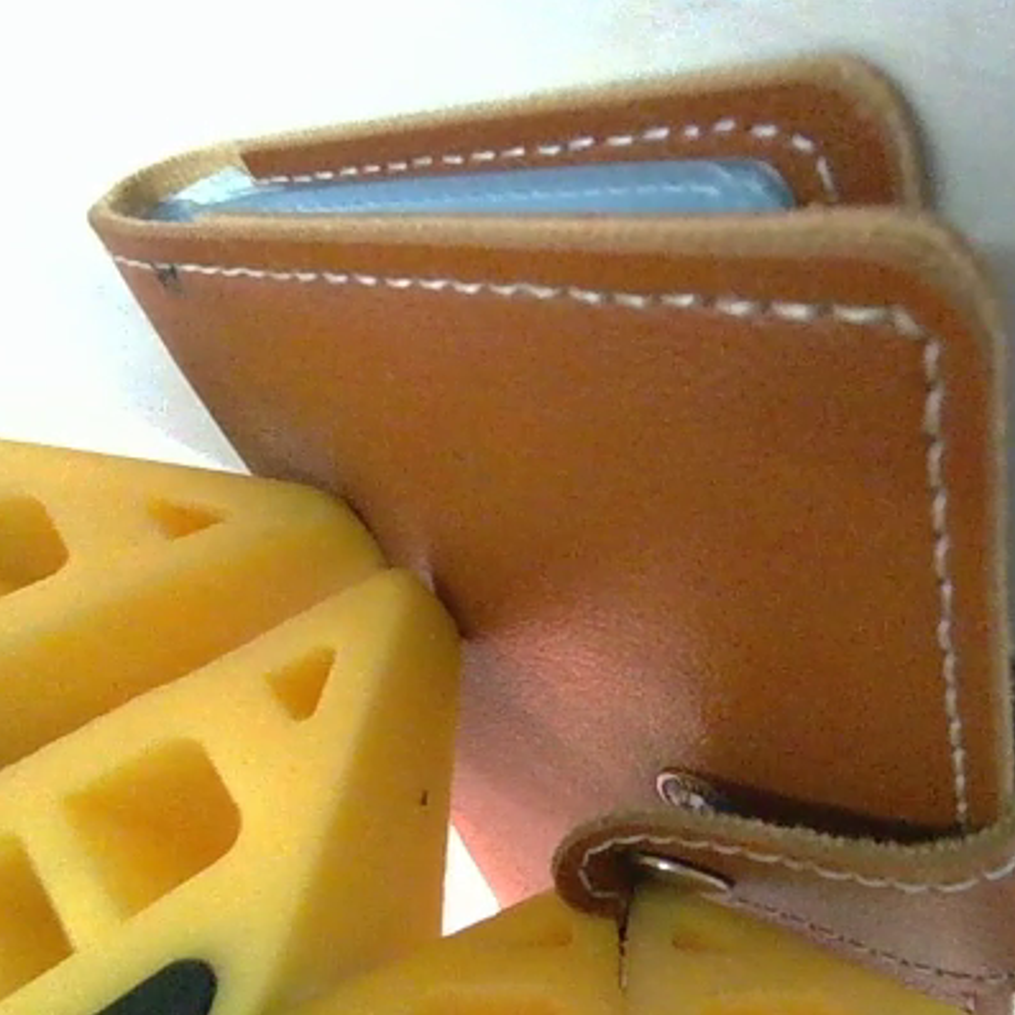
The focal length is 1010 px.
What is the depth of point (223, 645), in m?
0.089
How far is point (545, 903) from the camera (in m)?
0.084
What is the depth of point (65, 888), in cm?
6.8
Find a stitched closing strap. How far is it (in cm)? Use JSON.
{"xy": [967, 916], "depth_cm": 6.8}
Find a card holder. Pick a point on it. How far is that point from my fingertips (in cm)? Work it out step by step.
Where the fingertips would meet: pixel (628, 929), depth ≈ 9.4 cm
Card holder: pixel (683, 448), depth ≈ 5.8 cm
Forward = object depth - fingertip depth = 5.8 - 9.4 = -3.6 cm
Right of the fingertips ≈ 0.3 cm
Down from the fingertips ≈ -4.1 cm
Distance = sqrt(forward^2 + right^2 + down^2) = sqrt((-3.6)^2 + 0.3^2 + (-4.1)^2) = 5.5 cm
